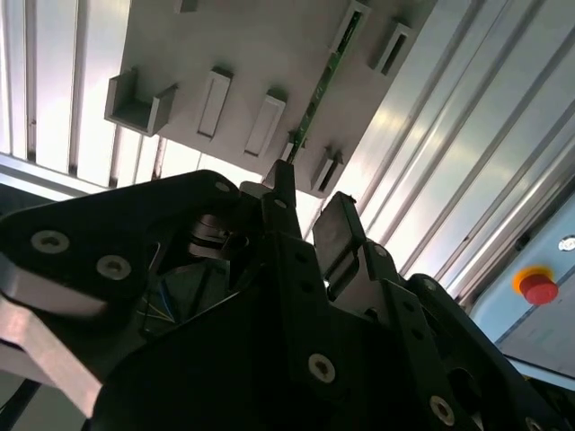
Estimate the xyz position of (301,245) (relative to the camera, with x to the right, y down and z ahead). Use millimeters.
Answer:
(4, 9, 97)

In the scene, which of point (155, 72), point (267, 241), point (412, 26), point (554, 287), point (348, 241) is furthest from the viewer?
point (554, 287)

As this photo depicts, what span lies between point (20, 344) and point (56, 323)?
0.01 metres

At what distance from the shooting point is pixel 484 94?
0.956 feet

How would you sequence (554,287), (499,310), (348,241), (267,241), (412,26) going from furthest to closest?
(499,310), (554,287), (412,26), (348,241), (267,241)

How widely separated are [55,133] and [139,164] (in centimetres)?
8.0

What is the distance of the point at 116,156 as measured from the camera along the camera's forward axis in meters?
0.34

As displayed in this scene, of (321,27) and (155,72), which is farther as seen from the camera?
(155,72)

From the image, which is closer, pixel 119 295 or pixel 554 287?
pixel 119 295

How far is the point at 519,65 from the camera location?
0.28 m

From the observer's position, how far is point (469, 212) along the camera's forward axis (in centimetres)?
35.0

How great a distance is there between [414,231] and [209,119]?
0.23 metres

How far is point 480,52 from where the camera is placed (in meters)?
0.28

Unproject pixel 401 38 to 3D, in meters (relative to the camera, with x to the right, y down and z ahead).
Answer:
(0.082, -0.124, 0.251)

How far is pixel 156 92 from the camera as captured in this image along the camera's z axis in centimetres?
29.7

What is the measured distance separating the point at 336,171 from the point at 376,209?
0.08 m

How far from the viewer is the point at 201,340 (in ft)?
0.22

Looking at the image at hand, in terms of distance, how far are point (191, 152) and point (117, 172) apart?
8.2 centimetres

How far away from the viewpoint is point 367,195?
0.35m

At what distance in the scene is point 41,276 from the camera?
0.203ft

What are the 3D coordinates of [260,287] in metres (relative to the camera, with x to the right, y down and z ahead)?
(-0.006, 0.018, 0.088)

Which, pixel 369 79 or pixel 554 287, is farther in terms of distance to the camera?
pixel 554 287

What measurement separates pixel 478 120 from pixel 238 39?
21.1 centimetres
